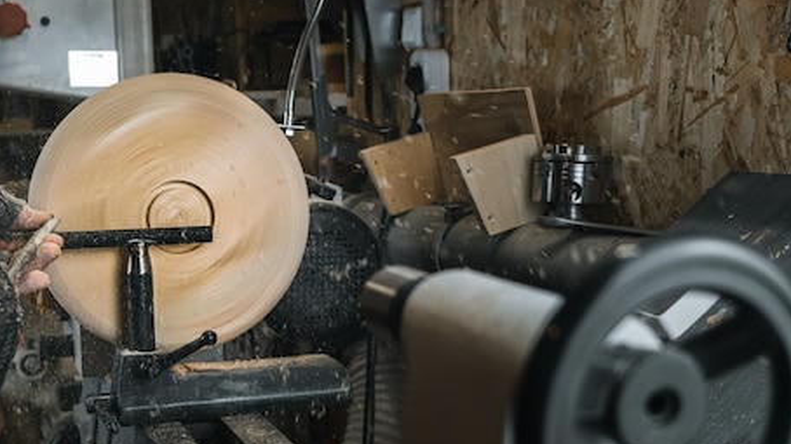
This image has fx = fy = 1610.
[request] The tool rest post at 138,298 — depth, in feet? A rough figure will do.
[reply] 7 feet
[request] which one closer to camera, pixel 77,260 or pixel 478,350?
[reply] pixel 478,350
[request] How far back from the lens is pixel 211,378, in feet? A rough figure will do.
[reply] 7 feet
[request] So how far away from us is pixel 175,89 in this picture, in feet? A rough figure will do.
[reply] 7 feet
